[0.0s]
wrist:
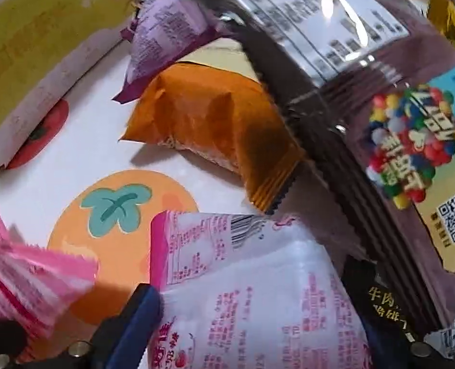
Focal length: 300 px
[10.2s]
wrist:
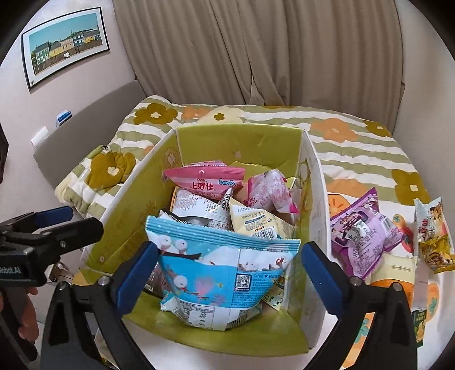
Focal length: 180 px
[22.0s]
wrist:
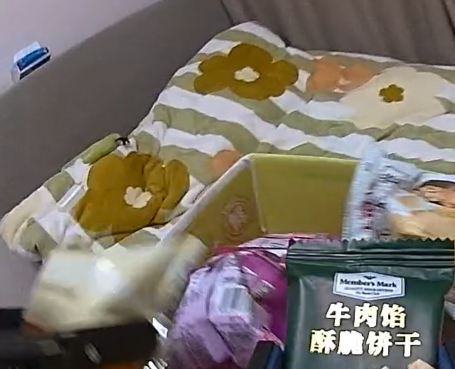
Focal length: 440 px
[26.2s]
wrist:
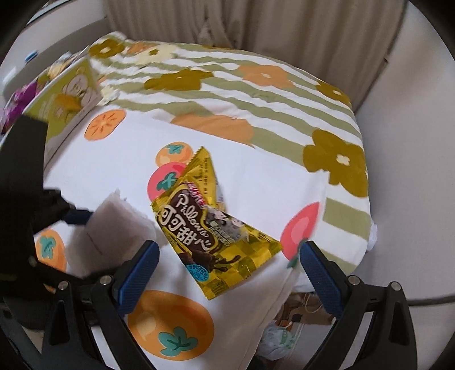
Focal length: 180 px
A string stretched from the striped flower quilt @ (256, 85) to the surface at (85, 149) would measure 0.631 m.
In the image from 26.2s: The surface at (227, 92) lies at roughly 0.547 m from the camera.
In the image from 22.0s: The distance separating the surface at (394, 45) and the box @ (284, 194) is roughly 1.009 m.
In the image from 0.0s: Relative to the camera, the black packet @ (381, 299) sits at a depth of 0.107 m.
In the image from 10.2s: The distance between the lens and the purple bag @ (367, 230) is 0.161 m.
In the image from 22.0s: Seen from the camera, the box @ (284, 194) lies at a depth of 0.404 m.
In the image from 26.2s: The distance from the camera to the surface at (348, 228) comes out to 0.343 m.
